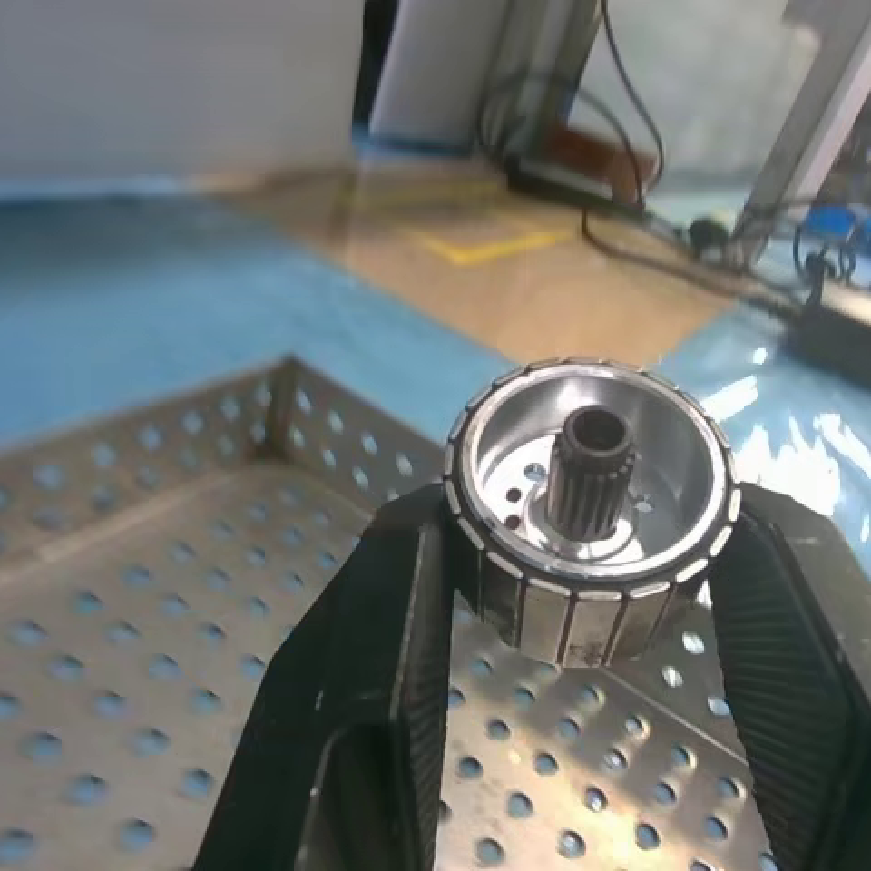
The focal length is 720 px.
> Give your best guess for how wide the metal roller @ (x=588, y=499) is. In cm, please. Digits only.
3.6
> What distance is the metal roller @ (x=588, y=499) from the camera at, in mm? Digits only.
86
